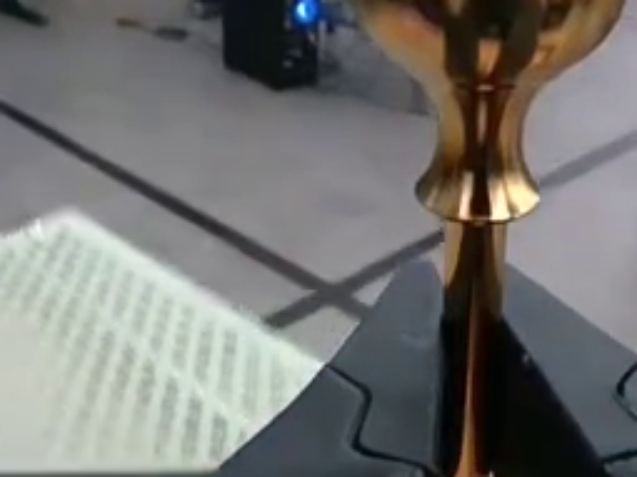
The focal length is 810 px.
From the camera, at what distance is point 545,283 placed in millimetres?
2338

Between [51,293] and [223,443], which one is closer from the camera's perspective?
[223,443]

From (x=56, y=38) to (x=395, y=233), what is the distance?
267.6 cm

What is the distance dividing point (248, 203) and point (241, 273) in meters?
0.438

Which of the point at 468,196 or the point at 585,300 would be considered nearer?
the point at 468,196

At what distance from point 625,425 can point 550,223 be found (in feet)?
8.864

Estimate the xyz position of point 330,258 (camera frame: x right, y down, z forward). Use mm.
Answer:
(44, 56, 2447)

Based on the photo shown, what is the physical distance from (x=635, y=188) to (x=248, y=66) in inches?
75.51

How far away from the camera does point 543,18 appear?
7.7cm

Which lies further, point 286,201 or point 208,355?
point 286,201

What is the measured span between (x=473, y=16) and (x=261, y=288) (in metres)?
2.252

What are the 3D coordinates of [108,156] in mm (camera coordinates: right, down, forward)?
(-770, -312, 3095)

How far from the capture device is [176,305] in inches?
16.82

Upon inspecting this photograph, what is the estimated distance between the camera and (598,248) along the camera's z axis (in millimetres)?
2521

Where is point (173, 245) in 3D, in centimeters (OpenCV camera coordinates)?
(-43.0, 1.8, 252.3)

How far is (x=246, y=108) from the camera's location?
3.590 metres

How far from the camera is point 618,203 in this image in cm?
279.3

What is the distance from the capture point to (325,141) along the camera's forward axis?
3.279 m

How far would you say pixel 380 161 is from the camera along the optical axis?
3110 mm

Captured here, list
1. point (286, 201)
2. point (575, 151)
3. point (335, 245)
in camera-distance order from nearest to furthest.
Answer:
point (335, 245)
point (286, 201)
point (575, 151)

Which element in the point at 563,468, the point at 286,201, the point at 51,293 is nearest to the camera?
the point at 563,468

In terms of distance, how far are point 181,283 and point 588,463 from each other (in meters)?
0.393

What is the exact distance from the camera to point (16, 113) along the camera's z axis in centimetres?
344.9
